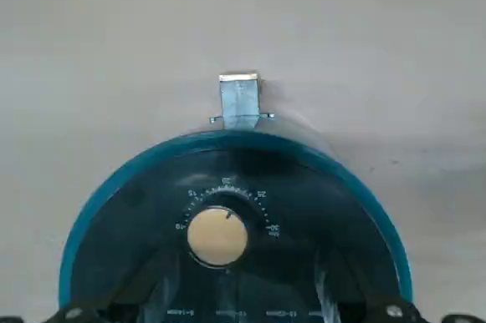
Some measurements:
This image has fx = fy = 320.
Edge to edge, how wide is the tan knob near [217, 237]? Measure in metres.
0.029 metres or so.
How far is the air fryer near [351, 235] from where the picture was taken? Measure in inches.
Approximately 7.1 inches.
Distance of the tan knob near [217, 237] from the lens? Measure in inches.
The depth is 6.3 inches.
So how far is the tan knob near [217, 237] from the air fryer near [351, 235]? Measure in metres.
It's about 0.075 metres.
